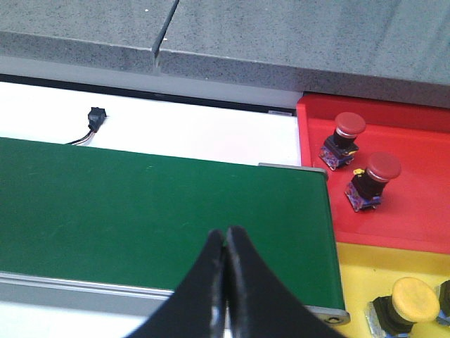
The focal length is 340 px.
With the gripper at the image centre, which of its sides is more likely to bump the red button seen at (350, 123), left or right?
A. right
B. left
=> A
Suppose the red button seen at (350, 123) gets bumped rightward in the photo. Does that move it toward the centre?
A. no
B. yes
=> A
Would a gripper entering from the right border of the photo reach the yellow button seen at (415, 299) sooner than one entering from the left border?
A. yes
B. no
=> A
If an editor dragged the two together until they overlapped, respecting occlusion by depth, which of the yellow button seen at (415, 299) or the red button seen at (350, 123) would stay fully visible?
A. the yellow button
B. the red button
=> A
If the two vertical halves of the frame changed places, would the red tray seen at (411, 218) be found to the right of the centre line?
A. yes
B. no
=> B
